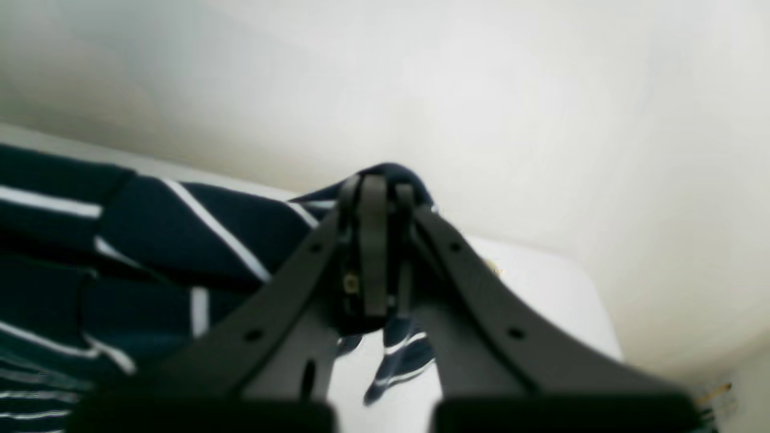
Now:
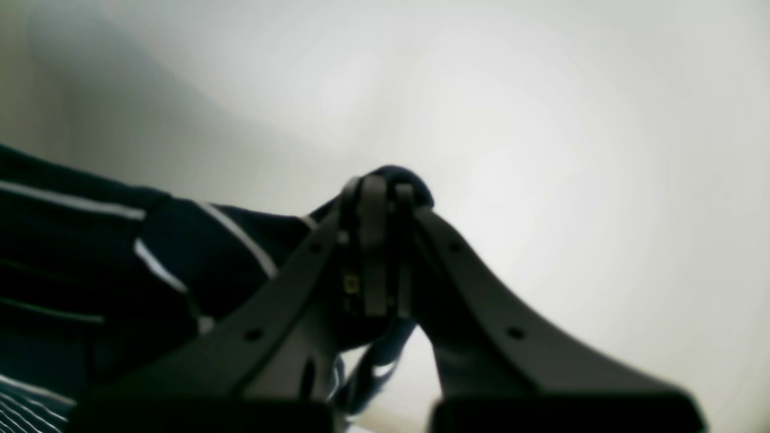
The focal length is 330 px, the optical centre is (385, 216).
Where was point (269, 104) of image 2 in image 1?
out of view
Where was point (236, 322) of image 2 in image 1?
on the gripper
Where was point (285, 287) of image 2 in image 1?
on the gripper
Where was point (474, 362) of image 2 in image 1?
on the gripper
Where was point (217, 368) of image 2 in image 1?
on the gripper
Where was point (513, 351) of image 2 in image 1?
on the gripper
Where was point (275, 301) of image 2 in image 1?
on the gripper
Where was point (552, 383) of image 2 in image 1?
on the gripper
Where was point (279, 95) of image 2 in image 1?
out of view
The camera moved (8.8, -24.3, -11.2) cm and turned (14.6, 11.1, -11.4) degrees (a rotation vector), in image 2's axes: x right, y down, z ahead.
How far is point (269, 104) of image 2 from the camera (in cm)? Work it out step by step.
Match in image 1: out of view, so can't triangulate
Depth by eye ≈ 32.9 cm
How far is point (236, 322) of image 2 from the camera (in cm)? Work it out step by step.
Match in image 1: it moves with the camera, so can't triangulate
Depth by eye ≈ 6.1 cm
